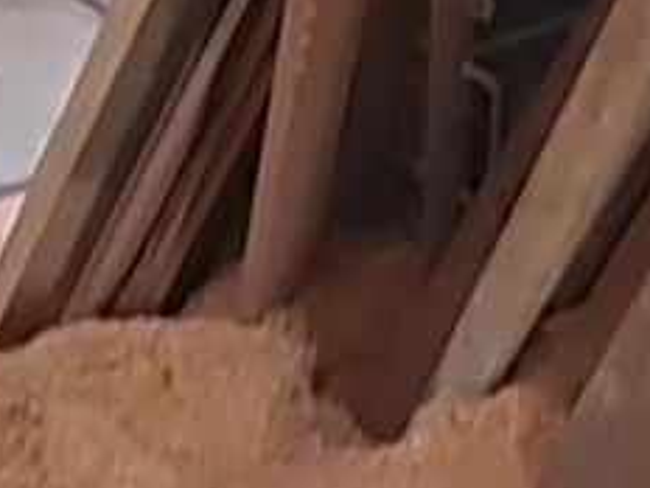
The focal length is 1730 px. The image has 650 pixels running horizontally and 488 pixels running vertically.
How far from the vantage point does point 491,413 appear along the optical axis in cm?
165.3

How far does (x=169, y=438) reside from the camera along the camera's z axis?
185.4 cm

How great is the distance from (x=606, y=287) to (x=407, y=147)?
13.81 inches

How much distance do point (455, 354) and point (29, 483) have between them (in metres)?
0.481

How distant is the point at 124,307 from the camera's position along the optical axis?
2211 mm

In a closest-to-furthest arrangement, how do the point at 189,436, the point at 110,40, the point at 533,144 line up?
the point at 533,144 → the point at 189,436 → the point at 110,40

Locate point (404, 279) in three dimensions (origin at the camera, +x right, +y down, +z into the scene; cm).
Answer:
(9.0, 3.9, 193.6)

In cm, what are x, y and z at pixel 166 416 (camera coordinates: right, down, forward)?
(-17.4, 18.9, 189.7)

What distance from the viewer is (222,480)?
175.1 cm

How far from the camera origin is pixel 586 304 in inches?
63.91

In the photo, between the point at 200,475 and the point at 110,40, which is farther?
the point at 110,40

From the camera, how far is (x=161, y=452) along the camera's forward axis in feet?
6.041

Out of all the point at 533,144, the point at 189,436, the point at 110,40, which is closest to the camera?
the point at 533,144

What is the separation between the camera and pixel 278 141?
1880 mm

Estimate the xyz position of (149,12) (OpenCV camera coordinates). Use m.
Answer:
(-0.205, -0.270, 2.022)

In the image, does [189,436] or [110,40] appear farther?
[110,40]

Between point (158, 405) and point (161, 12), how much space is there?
0.458m

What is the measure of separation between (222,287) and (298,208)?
0.309m

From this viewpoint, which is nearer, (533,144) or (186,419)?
(533,144)

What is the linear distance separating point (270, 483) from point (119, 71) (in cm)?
62.9

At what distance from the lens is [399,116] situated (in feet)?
6.101

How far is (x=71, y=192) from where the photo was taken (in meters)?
2.166

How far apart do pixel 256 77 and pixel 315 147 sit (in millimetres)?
145
